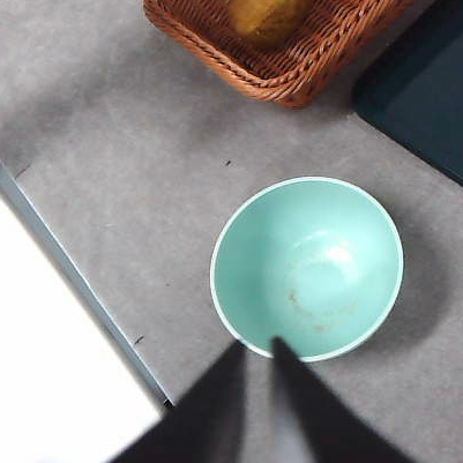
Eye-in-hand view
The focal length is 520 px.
If an object sitting exactly at the photo's centre swapped places with the bowl @ (307, 260), which way would that object move, left or right?
Answer:
Right.
If the hand sits mid-frame, which side of it, left or right, has less room to spare because of the bowl @ (307, 260)?
Answer:
Right.
